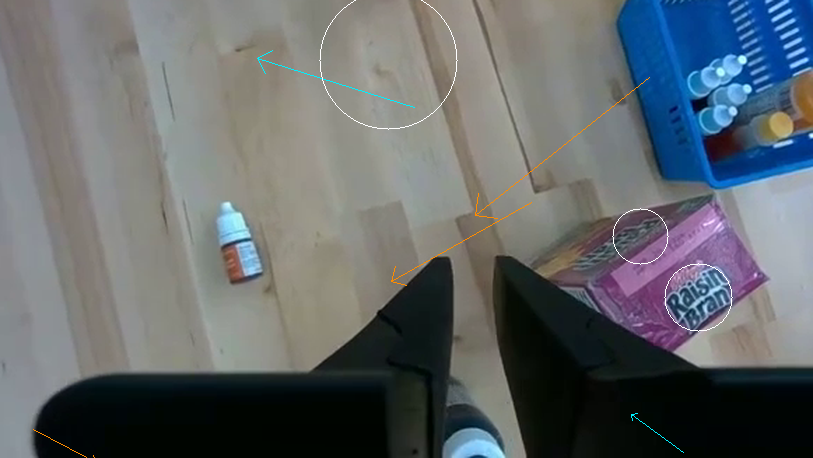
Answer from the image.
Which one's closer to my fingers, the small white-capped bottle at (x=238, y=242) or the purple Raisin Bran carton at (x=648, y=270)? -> The purple Raisin Bran carton
